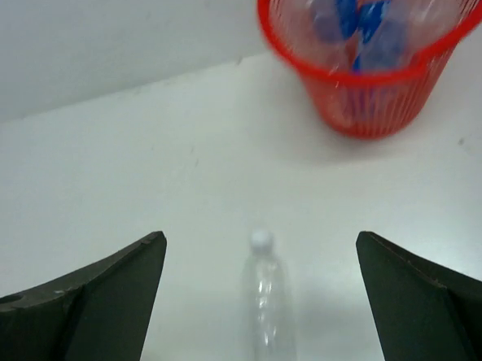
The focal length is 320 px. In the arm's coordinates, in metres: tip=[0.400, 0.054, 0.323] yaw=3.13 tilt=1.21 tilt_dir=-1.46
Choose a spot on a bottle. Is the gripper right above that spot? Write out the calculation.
Bottle: at (270, 334)
Where the gripper would land: (335, 282)
Offset right in the picture ~ -0.097 m
Offset up in the picture ~ -0.069 m
Picture right, in the arm's axes = (cos(yaw), sin(yaw)) = (cos(3.13), sin(3.13)) = (-1.000, 0.012)
Picture up, in the arm's axes = (-sin(yaw), cos(yaw)) = (-0.012, -1.000)
Move = offset right * picture right + offset up * picture up = -0.097 * (-1.000, 0.012) + (-0.069) * (-0.012, -1.000) = (0.098, 0.068) m
New position = tip + move = (0.400, 0.054) + (0.098, 0.068) = (0.498, 0.122) m
Distance to move = sqrt(0.098**2 + 0.068**2) = 0.119 m
Lined up (within 0.02 m)? 0.119 >= 0.02, so no
